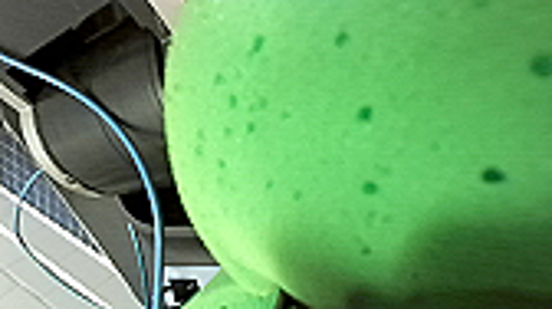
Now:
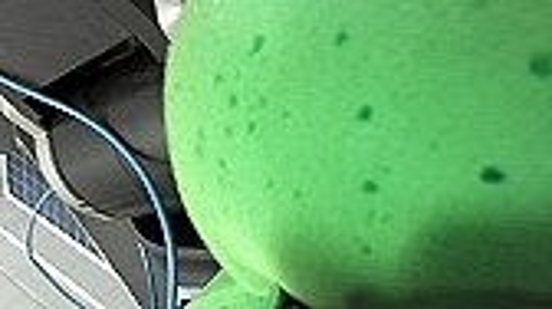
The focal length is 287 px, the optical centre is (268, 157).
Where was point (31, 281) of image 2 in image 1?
[23, 271]
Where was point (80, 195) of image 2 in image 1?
[68, 172]
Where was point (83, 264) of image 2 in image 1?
[75, 255]
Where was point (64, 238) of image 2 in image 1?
[54, 228]
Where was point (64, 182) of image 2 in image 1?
[51, 158]
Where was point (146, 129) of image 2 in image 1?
[131, 99]
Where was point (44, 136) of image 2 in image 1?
[29, 110]
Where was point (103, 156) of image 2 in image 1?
[90, 129]
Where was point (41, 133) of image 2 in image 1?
[25, 106]
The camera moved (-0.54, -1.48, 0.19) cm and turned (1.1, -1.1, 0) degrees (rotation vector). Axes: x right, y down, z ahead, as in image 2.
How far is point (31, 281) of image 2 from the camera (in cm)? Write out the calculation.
Same point in image 1: (23, 271)
Lens distortion: small
With the camera's turn undone = (23, 271) rotated by (-1.1, 1.1, 0) degrees = (31, 276)
Parallax in y = 276 - 281 = -5 px, too small to triangulate
Depth by eye ≈ 82.0 cm
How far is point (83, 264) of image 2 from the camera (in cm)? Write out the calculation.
Same point in image 1: (75, 255)
Lens distortion: small
With the camera's turn undone = (75, 255) rotated by (-1.1, 1.1, 0) degrees = (82, 260)
Parallax in y = 260 - 264 = -4 px, too small to triangulate
Depth by eye ≈ 89.8 cm
